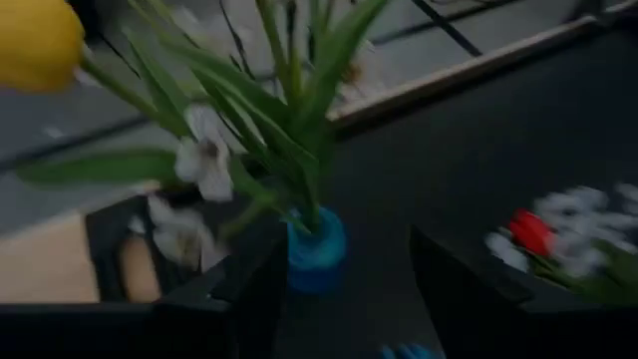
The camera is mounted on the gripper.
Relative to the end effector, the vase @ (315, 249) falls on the left.
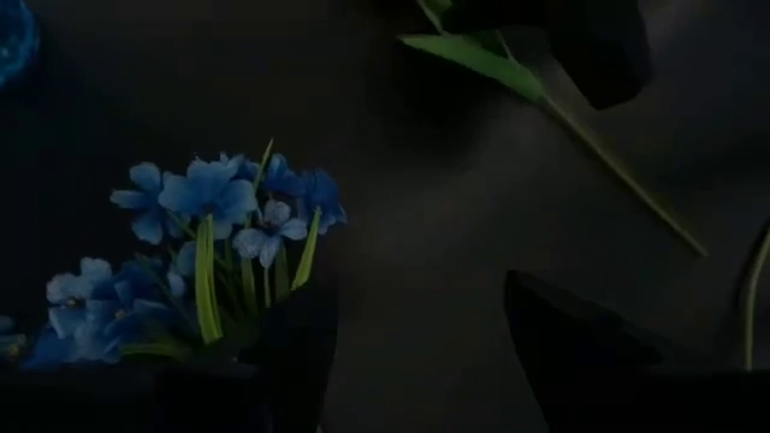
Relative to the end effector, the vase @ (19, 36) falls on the left.
